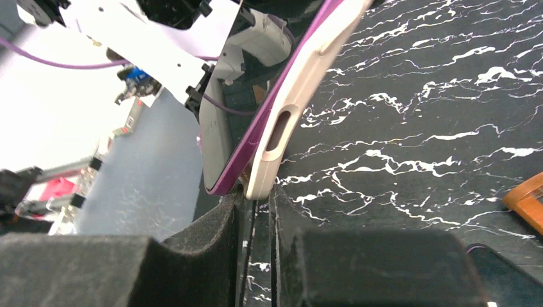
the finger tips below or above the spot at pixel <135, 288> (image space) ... above
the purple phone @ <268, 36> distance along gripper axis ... 0.013 meters
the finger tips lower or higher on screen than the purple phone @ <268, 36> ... lower
